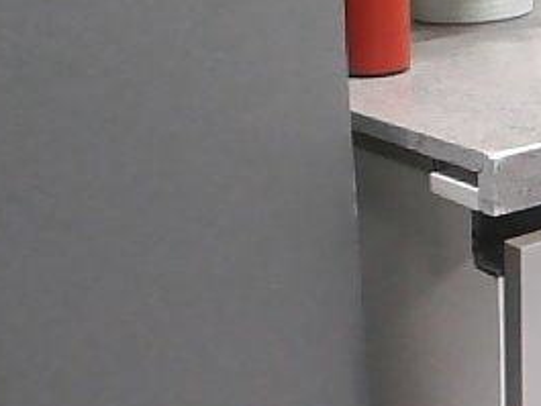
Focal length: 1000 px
how far away is the spot at pixel (427, 13) from the camera in this shot
Round it. Say it as you would aloud. one hundred nine centimetres
The spot at pixel (86, 288) and the spot at pixel (507, 370): which of them is farther from the lens? the spot at pixel (507, 370)
depth from camera for the spot at pixel (139, 141)
Round it. Say it as you would aloud. fifty-two centimetres
Estimate depth: the spot at pixel (268, 96). Round it. Say it as you would aloud. fifty-six centimetres
Say whether the spot at pixel (225, 282) is located less than 100 centimetres from the camera that shot this. yes
what is distance between the spot at pixel (139, 141) and the spot at pixel (86, 288)
Round it. Say it as you would aloud. eight centimetres
What depth does the camera see the spot at pixel (152, 72) at? Round it. Say it as you would aloud. fifty-one centimetres
